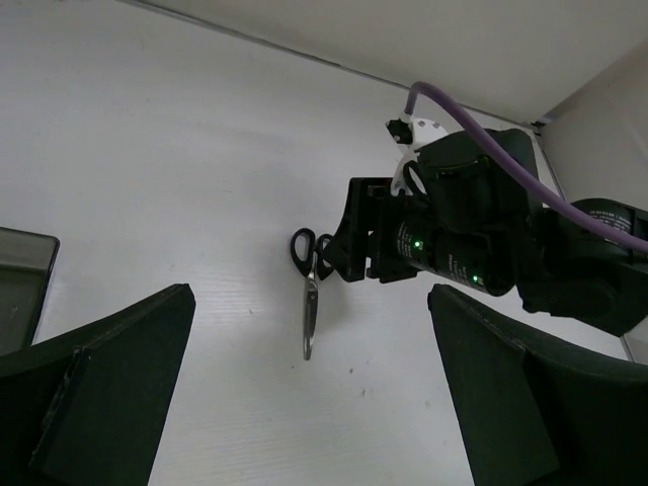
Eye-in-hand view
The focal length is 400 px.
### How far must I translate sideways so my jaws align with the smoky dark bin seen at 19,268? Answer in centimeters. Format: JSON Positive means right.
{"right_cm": -25.9}

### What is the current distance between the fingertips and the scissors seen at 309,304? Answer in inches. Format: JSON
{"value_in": 12.1}

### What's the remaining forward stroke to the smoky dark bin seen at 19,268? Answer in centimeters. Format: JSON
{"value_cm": 11.9}

